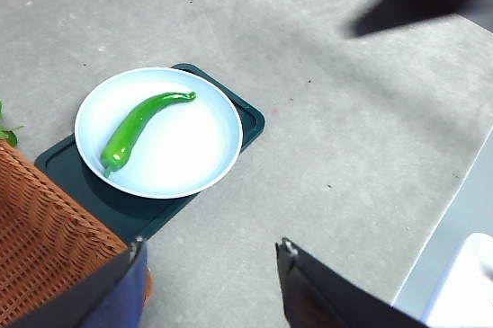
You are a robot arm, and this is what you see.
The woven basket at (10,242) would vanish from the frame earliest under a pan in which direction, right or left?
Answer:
Right.
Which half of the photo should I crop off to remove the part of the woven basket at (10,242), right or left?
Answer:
Left.
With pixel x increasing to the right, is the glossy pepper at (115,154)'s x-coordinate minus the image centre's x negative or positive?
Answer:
Negative.
